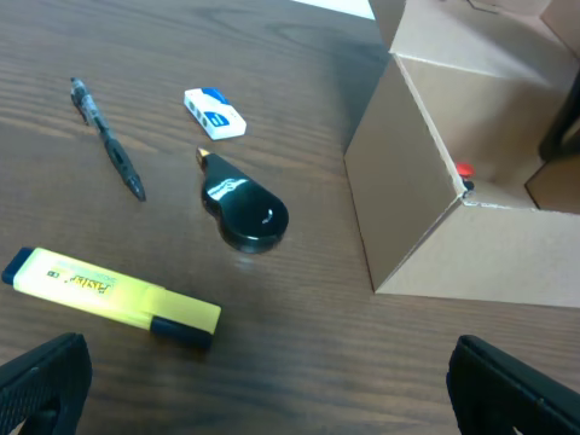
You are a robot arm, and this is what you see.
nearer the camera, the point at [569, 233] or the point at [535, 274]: the point at [569, 233]
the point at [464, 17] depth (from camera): 0.350 meters
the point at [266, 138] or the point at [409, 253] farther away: the point at [266, 138]
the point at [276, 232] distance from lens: 0.254 meters
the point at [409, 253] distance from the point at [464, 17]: 0.244 meters
